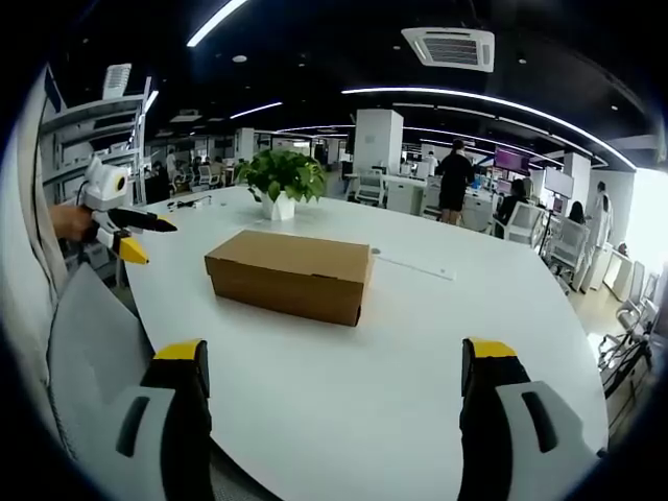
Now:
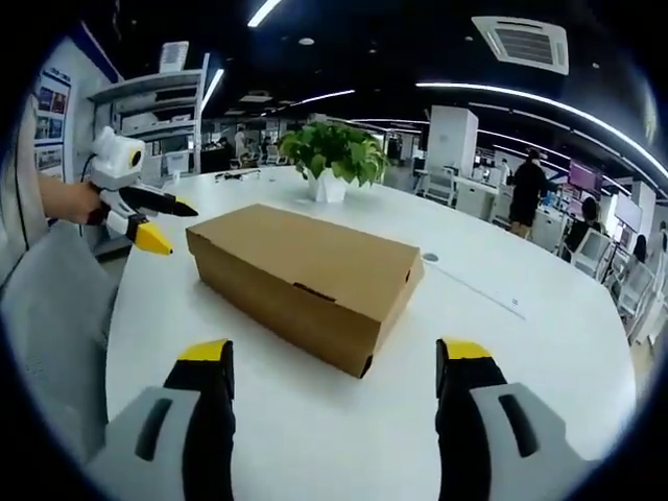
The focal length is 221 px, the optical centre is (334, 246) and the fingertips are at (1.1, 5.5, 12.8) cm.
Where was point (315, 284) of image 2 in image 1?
[321, 272]
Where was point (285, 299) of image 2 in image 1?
[299, 287]
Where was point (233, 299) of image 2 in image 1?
[252, 301]
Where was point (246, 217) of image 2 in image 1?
[245, 241]
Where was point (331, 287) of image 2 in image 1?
[331, 273]
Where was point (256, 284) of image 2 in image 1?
[275, 284]
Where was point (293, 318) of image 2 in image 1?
[306, 298]
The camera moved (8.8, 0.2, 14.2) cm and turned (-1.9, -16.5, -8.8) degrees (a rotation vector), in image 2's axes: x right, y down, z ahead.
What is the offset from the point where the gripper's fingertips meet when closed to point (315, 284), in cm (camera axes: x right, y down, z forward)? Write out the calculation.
Same point in image 1: (321, 272)
Lens distortion: small
With the camera's turn undone = (321, 272) rotated by (1.9, 16.5, 8.8) degrees = (382, 268)
Disparity in x = 382 - 315 = 67 px
Pixels from centre = 382 - 334 = 48 px
Depth = (focal length · move right - pixels from centre · move ahead) / disparity = (221 · 8.8 - 48 · 14.2) / 67 = (1944.8 - 681.6) / 67 = 1263.2 / 67 = 18.9 cm
Right of the camera = (x - centre x) · depth / focal length = (315 - 334) · 18.9 / 221 = -1.6 cm
Down from the camera = (y - centre y) · depth / focal length = (284 - 246) · 18.9 / 221 = 3.2 cm
From the fingertips = (right, down, depth) - fingertips = (-1.6, 3.2, 18.9) - (1.1, 5.5, 12.8) = (-2.7, -2.3, 6.1) cm
Between the fingers? no
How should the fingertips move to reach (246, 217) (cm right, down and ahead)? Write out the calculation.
Same point in image 1: (245, 241)
Lens distortion: small
With the camera's turn undone = (245, 241) rotated by (1.9, 16.5, 8.8) degrees = (315, 226)
Disparity in x = 315 - 246 = 69 px
Pixels from centre = 315 - 334 = -19 px
Depth = (focal length · move right - pixels from centre · move ahead) / disparity = (221 · 8.8 - (-19) · 14.2) / 69 = (1944.8 - (-269.8)) / 69 = 2214.6 / 69 = 32.1 cm
Right of the camera ≈ -13.5 cm
Down from the camera ≈ -4.5 cm
From the fingertips = (right, down, depth) - fingertips = (-13.5, -4.5, 32.1) - (1.1, 5.5, 12.8) = (-14.6, -10.0, 19.3) cm
Between the fingers? no
